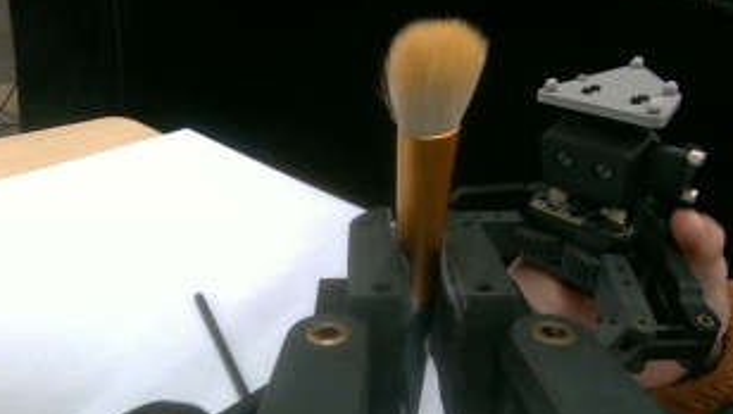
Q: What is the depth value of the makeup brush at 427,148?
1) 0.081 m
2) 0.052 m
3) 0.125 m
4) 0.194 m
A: 1
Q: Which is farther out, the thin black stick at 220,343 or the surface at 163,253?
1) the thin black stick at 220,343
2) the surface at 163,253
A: 2
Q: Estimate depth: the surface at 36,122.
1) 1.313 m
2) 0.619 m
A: 1
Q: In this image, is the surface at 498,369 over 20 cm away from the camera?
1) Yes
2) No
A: 2
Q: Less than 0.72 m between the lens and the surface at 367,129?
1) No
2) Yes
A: 1
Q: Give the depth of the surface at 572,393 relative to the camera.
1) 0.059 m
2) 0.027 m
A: 1
